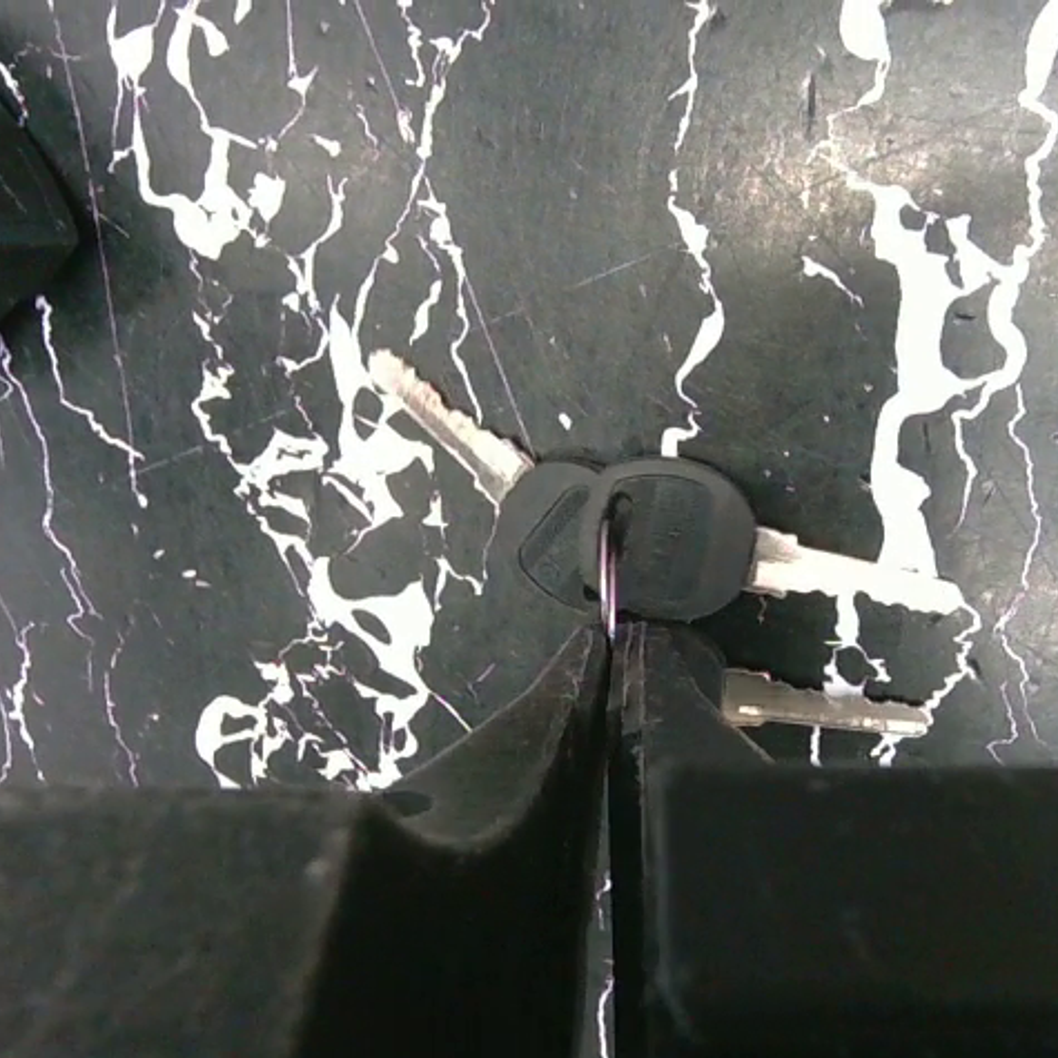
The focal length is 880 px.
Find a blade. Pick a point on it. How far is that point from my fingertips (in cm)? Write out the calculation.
Where the fingertips would meet: at (613, 641), depth: about 14.9 cm
Blade: at (493, 462), depth: about 15.9 cm
Forward = object depth - fingertip depth = 15.9 - 14.9 = 1.0 cm
Right of the fingertips: about -2.2 cm
Down from the fingertips: about -3.1 cm
Distance = sqrt(forward^2 + right^2 + down^2) = sqrt(1.0^2 + (-2.2)^2 + (-3.1)^2) = 3.9 cm
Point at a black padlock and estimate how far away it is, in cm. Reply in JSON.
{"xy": [7, 217], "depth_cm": 14.8}
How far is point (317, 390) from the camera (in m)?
0.163
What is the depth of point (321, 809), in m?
0.033
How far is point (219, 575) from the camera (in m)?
0.181
